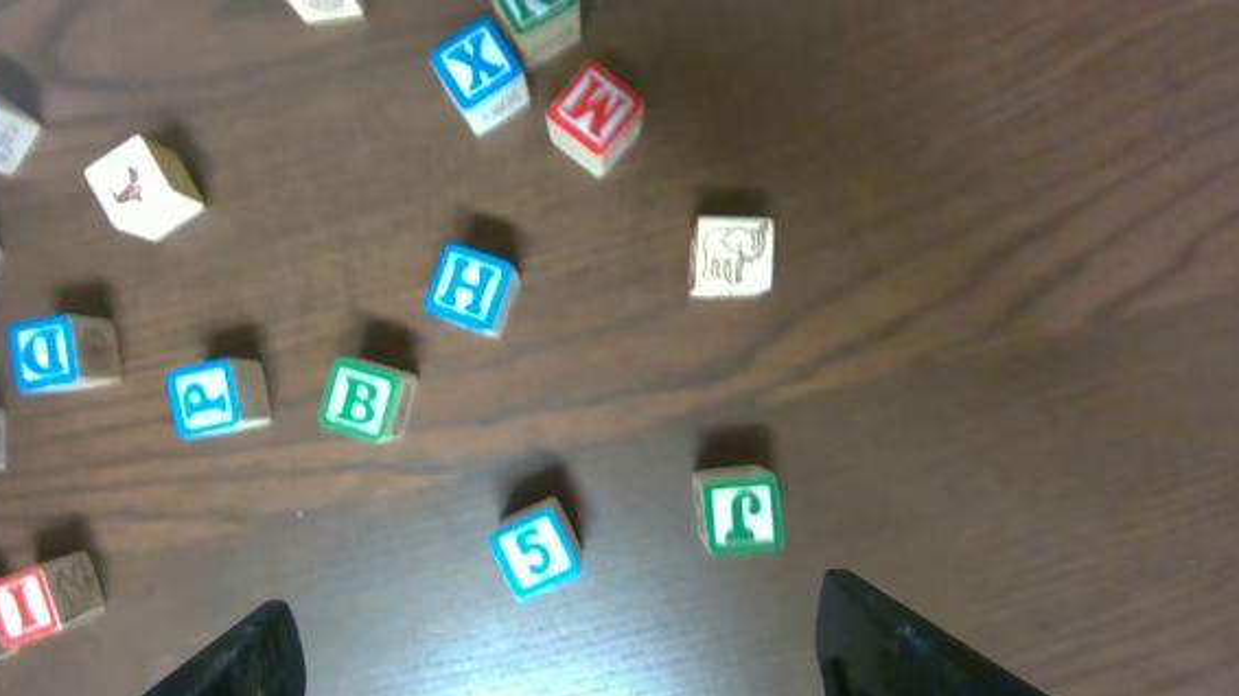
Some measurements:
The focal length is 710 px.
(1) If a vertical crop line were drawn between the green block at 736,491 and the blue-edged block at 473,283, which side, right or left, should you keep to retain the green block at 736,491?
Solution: right
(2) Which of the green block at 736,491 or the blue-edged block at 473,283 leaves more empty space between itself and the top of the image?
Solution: the green block
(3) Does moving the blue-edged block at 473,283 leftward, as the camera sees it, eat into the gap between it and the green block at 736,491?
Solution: no
